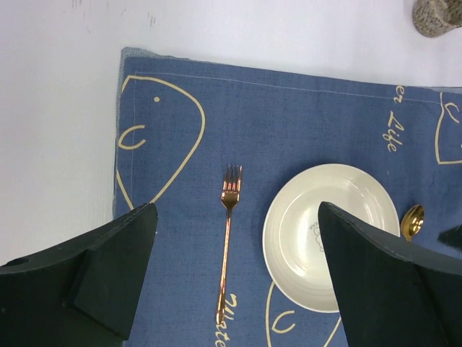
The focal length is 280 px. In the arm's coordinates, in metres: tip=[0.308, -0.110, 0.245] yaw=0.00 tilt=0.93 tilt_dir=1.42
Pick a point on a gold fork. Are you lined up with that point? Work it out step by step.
Gold fork: at (232, 183)
Spot straight below the gripper: (205, 196)
Gap right in the picture ≈ 0.035 m
Gap up in the picture ≈ 0.016 m
Picture right, in the arm's axes = (cos(yaw), sin(yaw)) = (cos(0.00), sin(0.00)) = (1.000, 0.000)
Picture up, in the arm's axes = (-sin(yaw), cos(yaw)) = (0.000, 1.000)
Move = gap right × picture right + gap up × picture up = 0.035 × (1.000, 0.000) + 0.016 × (0.000, 1.000) = (0.035, 0.016) m
Target = tip + move = (0.308, -0.110) + (0.035, 0.016) = (0.343, -0.094) m
Distance to move = √(0.035² + 0.016²) = 0.038 m
Lined up (within 0.02 m)? 0.038 ≥ 0.02, so no
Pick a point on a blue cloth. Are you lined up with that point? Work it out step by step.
Blue cloth: at (279, 124)
Spot straight below the gripper: (205, 196)
Gap right in the picture ≈ 0.102 m
Gap up in the picture ≈ 0.097 m
Picture right, in the arm's axes = (cos(yaw), sin(yaw)) = (cos(0.00), sin(0.00)) = (1.000, 0.000)
Picture up, in the arm's axes = (-sin(yaw), cos(yaw)) = (0.000, 1.000)
Move = gap right × picture right + gap up × picture up = 0.102 × (1.000, 0.000) + 0.097 × (0.000, 1.000) = (0.102, 0.097) m
Target = tip + move = (0.308, -0.110) + (0.102, 0.097) = (0.410, -0.013) m
Distance to move = √(0.102² + 0.097²) = 0.141 m
Lined up (within 0.02 m)? 0.141 ≥ 0.02, so no
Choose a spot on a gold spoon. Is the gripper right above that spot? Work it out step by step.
Gold spoon: at (413, 220)
Spot straight below the gripper: (205, 196)
Gap right in the picture ≈ 0.303 m
Gap up in the picture ≈ -0.039 m
Picture right, in the arm's axes = (cos(yaw), sin(yaw)) = (cos(0.00), sin(0.00)) = (1.000, 0.000)
Picture up, in the arm's axes = (-sin(yaw), cos(yaw)) = (0.000, 1.000)
Move = gap right × picture right + gap up × picture up = 0.303 × (1.000, 0.000) + (-0.039) × (0.000, 1.000) = (0.303, -0.039) m
Target = tip + move = (0.308, -0.110) + (0.303, -0.039) = (0.611, -0.149) m
Distance to move = √(0.303² + (-0.039)²) = 0.305 m
Lined up (within 0.02 m)? 0.305 ≥ 0.02, so no
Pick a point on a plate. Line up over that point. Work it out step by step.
Plate: at (296, 262)
Spot straight below the gripper: (205, 196)
Gap right in the picture ≈ 0.123 m
Gap up in the picture ≈ -0.091 m
Picture right, in the arm's axes = (cos(yaw), sin(yaw)) = (cos(0.00), sin(0.00)) = (1.000, 0.000)
Picture up, in the arm's axes = (-sin(yaw), cos(yaw)) = (0.000, 1.000)
Move = gap right × picture right + gap up × picture up = 0.123 × (1.000, 0.000) + (-0.091) × (0.000, 1.000) = (0.123, -0.091) m
Target = tip + move = (0.308, -0.110) + (0.123, -0.091) = (0.431, -0.201) m
Distance to move = √(0.123² + (-0.091)²) = 0.153 m
Lined up to begin with (within 0.02 m)? 0.153 ≥ 0.02, so no
